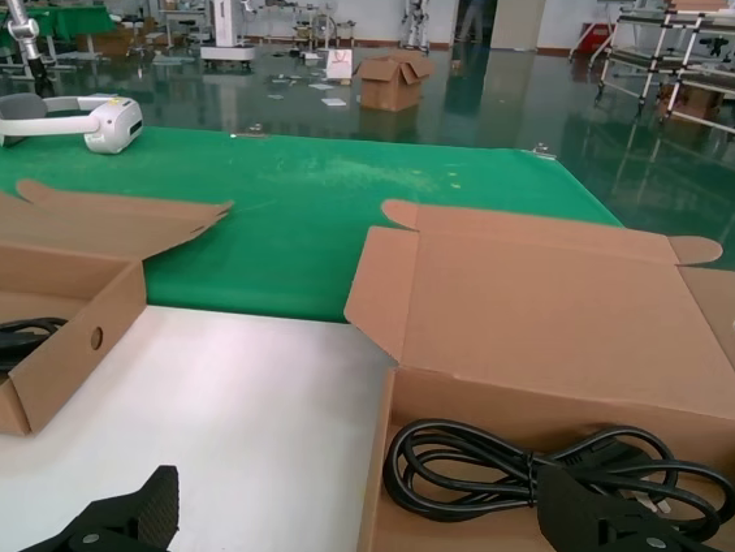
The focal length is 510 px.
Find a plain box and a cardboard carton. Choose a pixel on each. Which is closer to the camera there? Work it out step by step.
Plain box: pixel (543, 331), depth ≈ 37.1 cm
Cardboard carton: pixel (393, 77), depth ≈ 347.3 cm
Depths: 37.1 < 347.3
Closer: plain box
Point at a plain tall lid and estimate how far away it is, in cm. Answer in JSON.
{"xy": [126, 227], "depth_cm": 58.3}
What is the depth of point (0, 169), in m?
0.764
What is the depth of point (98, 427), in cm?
35.8
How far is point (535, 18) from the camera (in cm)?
556.4
